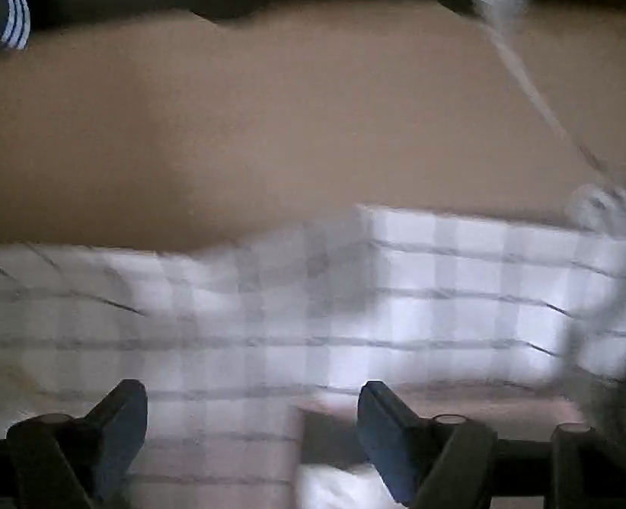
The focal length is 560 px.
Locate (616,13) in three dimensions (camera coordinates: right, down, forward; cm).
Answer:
(18.1, -13.8, 28.1)

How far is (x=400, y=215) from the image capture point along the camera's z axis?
0.363 metres

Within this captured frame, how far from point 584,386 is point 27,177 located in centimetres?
42.9

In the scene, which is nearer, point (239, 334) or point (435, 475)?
point (435, 475)

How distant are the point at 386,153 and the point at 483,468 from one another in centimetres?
28.3

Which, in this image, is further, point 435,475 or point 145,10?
point 145,10

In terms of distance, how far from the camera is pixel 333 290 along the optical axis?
0.387 metres

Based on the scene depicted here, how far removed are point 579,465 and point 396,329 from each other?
32.6 centimetres

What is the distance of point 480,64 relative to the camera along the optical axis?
1.011 ft

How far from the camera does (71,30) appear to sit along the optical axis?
0.985ft

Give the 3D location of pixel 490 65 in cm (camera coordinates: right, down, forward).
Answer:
(10.4, -10.7, 30.9)

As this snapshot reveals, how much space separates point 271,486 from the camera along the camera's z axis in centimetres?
38.1

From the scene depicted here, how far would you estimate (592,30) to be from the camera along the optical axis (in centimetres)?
29.1

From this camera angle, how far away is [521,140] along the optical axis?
333mm

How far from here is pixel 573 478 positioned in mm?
72

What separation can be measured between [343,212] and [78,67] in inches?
7.43

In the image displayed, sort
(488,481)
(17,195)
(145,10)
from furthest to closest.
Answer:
(17,195), (145,10), (488,481)

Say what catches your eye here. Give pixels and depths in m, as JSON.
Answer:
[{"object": "tan panel", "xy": [167, 126], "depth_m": 0.337}, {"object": "checked cloth", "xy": [319, 293], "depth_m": 0.386}]
